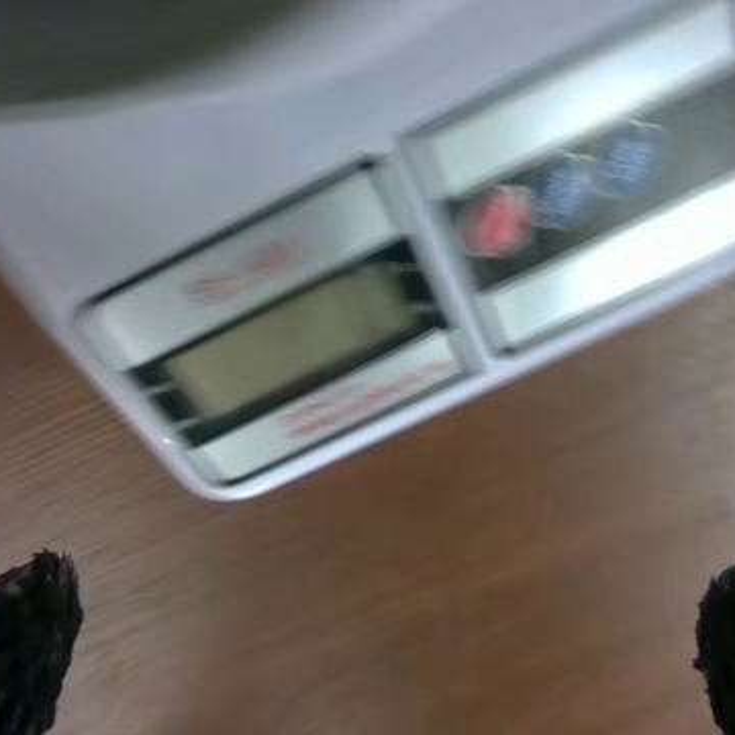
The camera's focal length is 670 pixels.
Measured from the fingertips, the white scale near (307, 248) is 7.1 centimetres away.
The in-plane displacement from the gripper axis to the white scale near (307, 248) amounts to 1.8 centimetres to the left and 3.6 centimetres up.
